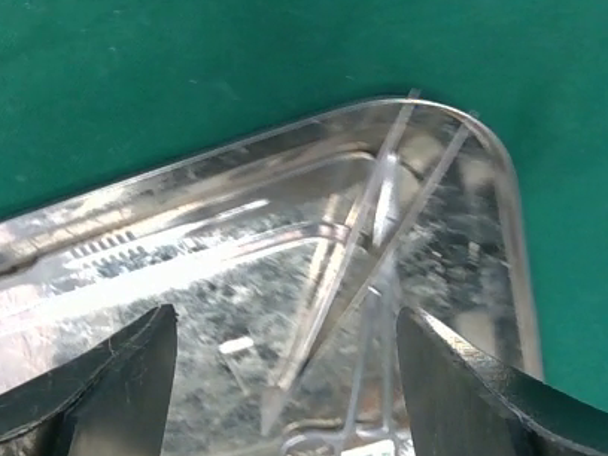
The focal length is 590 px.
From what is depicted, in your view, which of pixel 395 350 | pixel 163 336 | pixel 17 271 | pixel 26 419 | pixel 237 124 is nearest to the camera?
pixel 26 419

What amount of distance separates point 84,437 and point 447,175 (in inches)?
4.64

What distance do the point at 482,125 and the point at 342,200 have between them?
4.2 centimetres

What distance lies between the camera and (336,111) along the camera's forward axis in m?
0.152

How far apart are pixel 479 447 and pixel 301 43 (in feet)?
0.328

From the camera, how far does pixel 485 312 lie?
191 millimetres

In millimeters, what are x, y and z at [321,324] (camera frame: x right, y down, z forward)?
(6, 32, 192)

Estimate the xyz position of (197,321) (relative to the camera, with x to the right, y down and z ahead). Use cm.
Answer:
(-3.4, 3.0, 18.8)

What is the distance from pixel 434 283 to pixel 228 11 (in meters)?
0.101

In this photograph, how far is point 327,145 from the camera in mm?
157

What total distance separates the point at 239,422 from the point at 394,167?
11.5 centimetres

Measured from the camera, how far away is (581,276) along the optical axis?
18.8 cm

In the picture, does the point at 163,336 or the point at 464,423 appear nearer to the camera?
the point at 464,423

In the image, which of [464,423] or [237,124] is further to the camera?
[237,124]

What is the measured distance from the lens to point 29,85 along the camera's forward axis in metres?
0.146

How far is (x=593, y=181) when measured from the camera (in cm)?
16.9

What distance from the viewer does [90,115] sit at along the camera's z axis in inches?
5.92

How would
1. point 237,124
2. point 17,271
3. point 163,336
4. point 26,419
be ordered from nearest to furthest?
point 26,419
point 163,336
point 237,124
point 17,271

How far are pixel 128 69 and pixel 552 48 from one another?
105mm

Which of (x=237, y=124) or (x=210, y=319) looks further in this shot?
(x=210, y=319)

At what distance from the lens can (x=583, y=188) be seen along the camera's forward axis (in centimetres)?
17.0

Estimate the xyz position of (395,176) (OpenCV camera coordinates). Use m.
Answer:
(0.025, -0.014, 0.164)

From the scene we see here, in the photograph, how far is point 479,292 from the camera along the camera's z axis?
0.187 m
